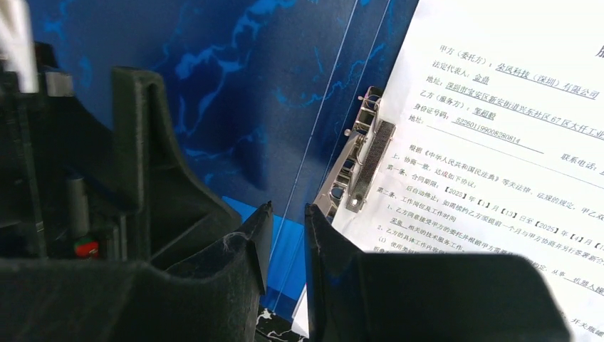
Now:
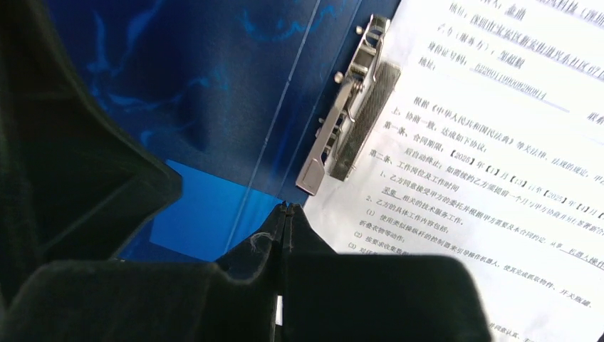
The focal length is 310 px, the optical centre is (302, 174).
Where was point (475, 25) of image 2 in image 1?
[450, 90]
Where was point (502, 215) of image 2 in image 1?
[499, 243]
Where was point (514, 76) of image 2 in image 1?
[489, 126]
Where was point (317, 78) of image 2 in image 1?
[332, 133]
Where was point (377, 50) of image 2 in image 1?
[375, 111]
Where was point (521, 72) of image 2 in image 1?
[494, 123]
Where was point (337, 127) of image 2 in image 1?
[347, 169]
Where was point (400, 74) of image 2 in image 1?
[395, 128]
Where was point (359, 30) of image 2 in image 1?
[360, 98]
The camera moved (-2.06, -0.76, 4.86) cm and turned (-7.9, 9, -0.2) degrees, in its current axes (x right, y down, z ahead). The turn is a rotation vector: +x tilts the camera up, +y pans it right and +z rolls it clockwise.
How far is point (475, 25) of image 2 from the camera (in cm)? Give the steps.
In image 1: (450, 90)
Lens distortion: small
Corrected for the turn = (450, 90) rotated by (7.9, -9, 0.2) degrees = (400, 49)
Shift in x = 400 - 475 = -75 px
Pixels from centre = 400 - 302 = 98 px
Depth = (focal length * move right - pixels from centre * move ahead) / shift = (310 * (-2.06) - 98 * 4.86) / (-75) = (-638.6 - 476.28) / (-75) = -1114.88 / (-75) = 14.9 cm
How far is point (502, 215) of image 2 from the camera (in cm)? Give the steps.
In image 1: (499, 243)
Lens distortion: small
Corrected for the turn = (499, 243) rotated by (7.9, -9, 0.2) degrees = (433, 196)
Shift in x = 433 - 502 = -69 px
Pixels from centre = 433 - 302 = 131 px
Depth = (focal length * move right - pixels from centre * move ahead) / shift = (310 * (-2.06) - 131 * 4.86) / (-69) = (-638.6 - 636.66) / (-69) = -1275.26 / (-69) = 18.5 cm
